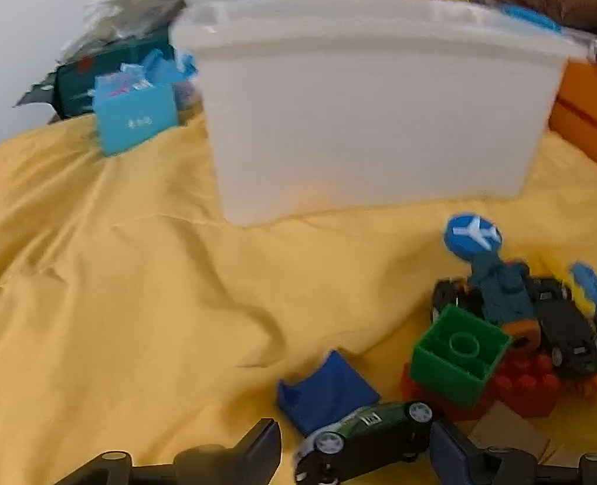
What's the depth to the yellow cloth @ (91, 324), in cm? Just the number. 22.3
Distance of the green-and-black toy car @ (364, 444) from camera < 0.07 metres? No.
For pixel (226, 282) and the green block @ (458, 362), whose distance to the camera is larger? pixel (226, 282)
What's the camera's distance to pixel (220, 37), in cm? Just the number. 20.7
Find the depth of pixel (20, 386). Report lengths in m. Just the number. 0.191
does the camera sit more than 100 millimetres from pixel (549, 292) Yes.
